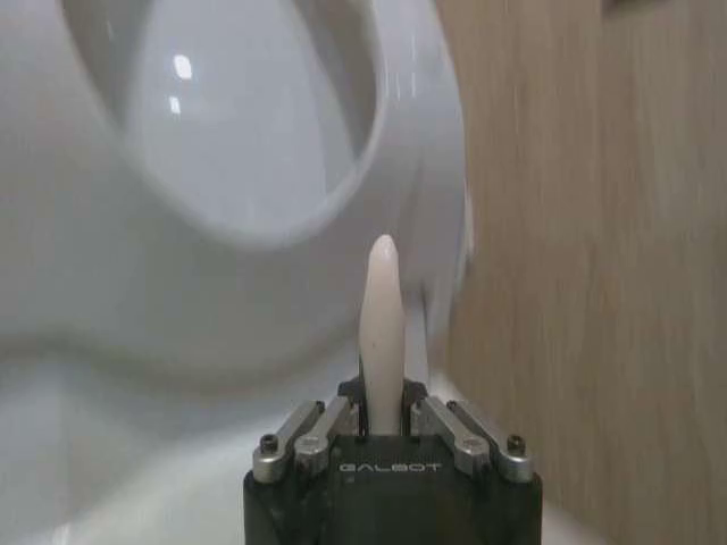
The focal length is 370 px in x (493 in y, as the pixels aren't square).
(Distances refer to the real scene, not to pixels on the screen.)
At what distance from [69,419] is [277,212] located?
17.4 centimetres

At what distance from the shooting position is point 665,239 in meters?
0.426

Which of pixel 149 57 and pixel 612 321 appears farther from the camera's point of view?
pixel 612 321

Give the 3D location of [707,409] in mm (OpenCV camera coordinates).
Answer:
(378, 106, 402)

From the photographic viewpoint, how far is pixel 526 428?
1.947ft

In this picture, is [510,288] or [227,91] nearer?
[227,91]

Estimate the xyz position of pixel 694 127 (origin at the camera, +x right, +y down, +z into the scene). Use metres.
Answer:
(0.362, -0.127, 0.399)

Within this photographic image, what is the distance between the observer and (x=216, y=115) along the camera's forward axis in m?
0.295

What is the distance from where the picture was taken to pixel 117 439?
22.7 centimetres

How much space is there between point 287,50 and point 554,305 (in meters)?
0.450

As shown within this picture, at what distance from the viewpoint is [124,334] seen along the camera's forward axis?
0.218 meters

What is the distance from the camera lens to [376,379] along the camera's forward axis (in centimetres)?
17.5

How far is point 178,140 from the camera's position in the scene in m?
0.278

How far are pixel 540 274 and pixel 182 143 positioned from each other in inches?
19.75

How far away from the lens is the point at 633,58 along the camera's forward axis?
444 mm

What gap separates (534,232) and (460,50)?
29.5 centimetres

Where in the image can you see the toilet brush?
(382,329)

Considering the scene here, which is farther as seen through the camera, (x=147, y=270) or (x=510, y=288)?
(x=510, y=288)
